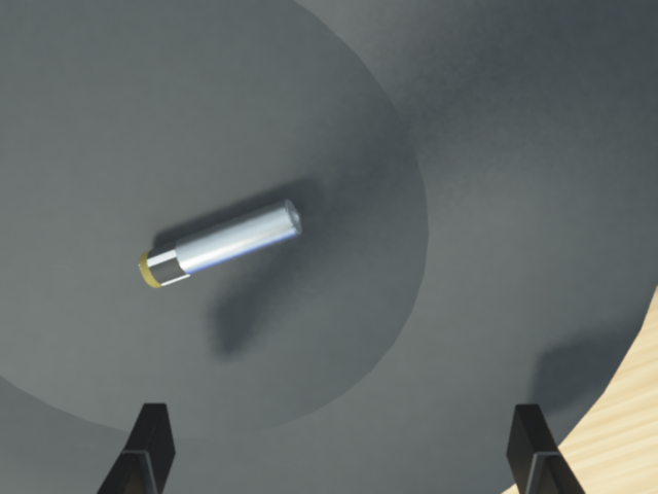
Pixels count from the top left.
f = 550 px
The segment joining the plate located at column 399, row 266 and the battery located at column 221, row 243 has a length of 50 mm.
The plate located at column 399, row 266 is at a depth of 158 mm.
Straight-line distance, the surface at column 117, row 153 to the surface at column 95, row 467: 117 mm.
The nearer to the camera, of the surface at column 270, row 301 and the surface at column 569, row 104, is the surface at column 569, row 104.
